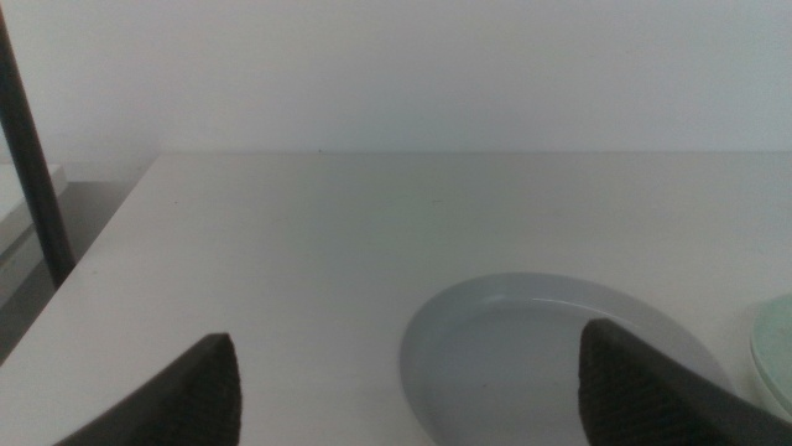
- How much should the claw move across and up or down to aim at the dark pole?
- The gripper is lined up with the dark pole once it moves 9.7 in to the left and 0.2 in up.
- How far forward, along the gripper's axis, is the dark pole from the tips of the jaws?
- Counting only the direction the gripper points, the dark pole is ahead of the jaw tips by 10.4 in.
